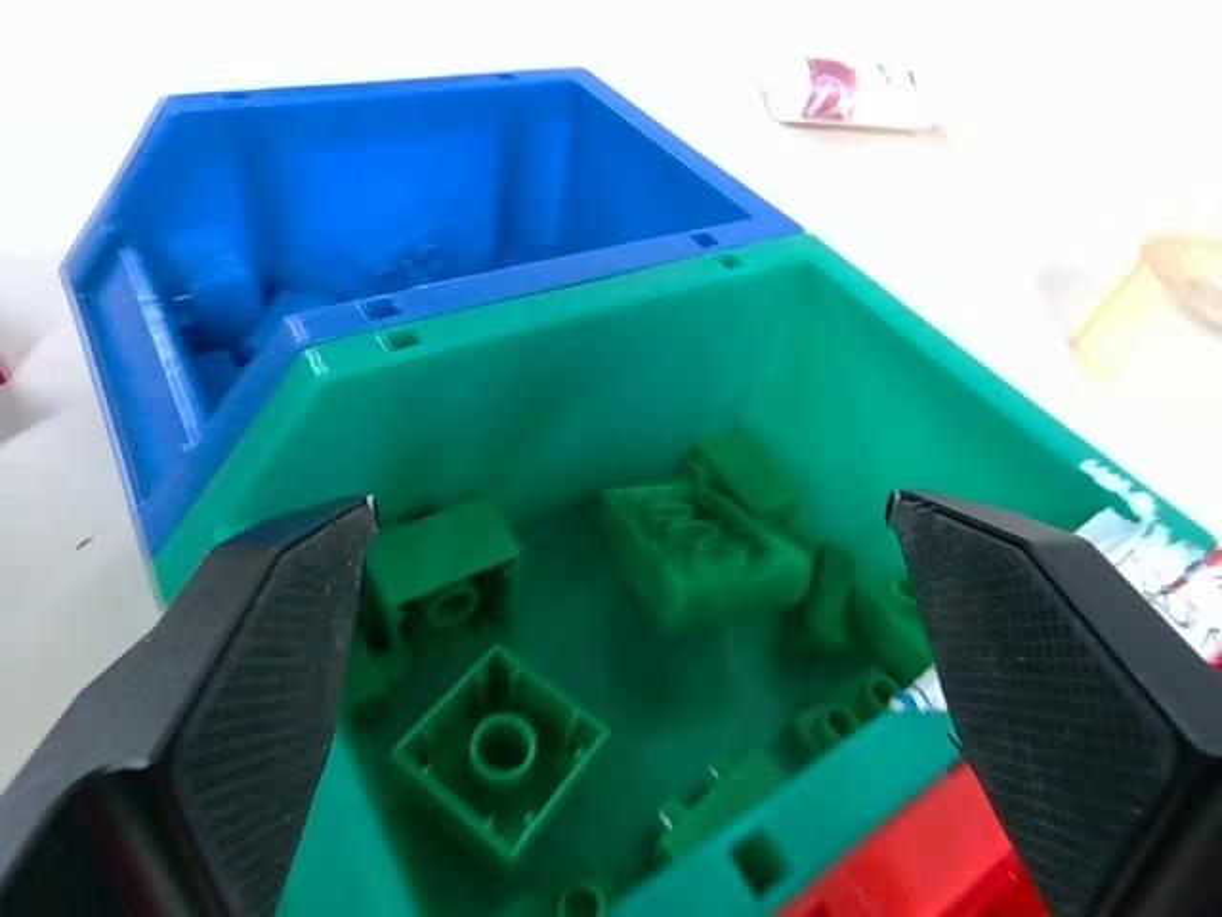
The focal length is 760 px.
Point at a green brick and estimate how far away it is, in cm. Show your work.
Pixel: (493, 759)
Endpoints: (441, 825), (549, 684)
Size in pixels = √((549 − 441)² + (825 − 684)²) = 178 px
Actual size ≈ 3.4 cm
Depth = focal length × actual size ÷ size in pixels = 760 × 3.4 ÷ 178 = 14.5 cm
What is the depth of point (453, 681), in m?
0.18
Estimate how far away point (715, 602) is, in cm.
19.0
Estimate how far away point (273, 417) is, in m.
0.14
